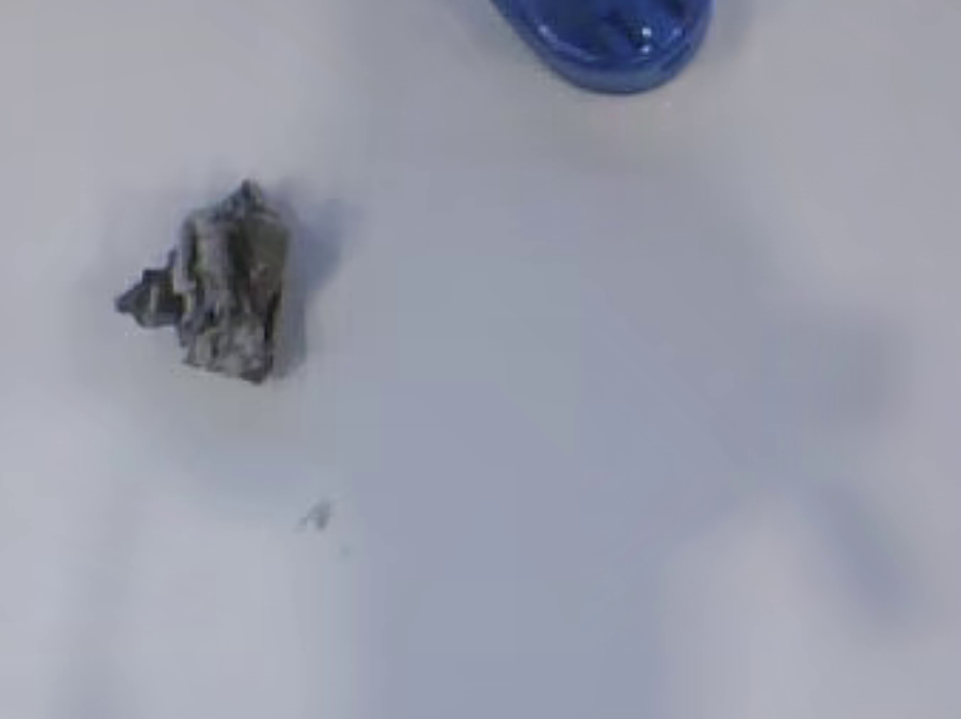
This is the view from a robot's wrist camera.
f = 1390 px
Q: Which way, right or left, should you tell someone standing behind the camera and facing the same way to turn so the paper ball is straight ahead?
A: left
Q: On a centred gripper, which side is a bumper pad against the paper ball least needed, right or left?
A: right
